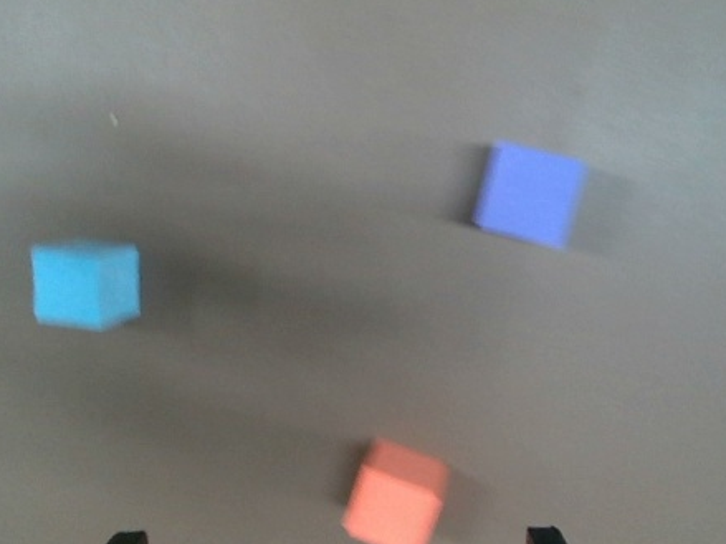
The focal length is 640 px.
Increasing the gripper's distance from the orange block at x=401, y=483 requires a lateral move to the left.
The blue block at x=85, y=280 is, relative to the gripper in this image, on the left.
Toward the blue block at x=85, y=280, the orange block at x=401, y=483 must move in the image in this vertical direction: up.
